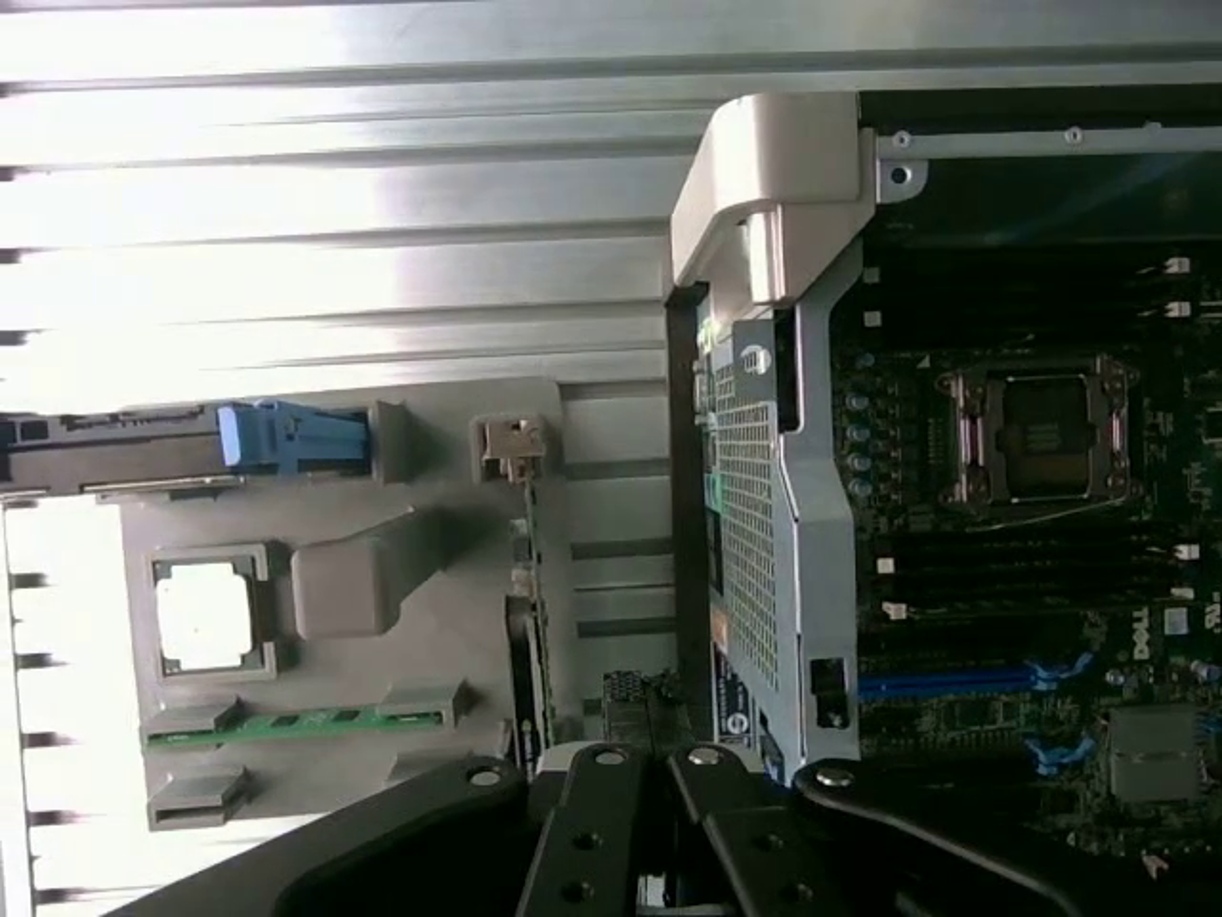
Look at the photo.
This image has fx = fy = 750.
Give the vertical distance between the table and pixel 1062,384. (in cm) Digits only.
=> 2.1
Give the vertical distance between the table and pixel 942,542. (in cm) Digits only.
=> 2.0
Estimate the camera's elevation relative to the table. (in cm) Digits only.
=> 37.6
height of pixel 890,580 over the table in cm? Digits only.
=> 3.2
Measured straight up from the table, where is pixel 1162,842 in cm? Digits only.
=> 1.6
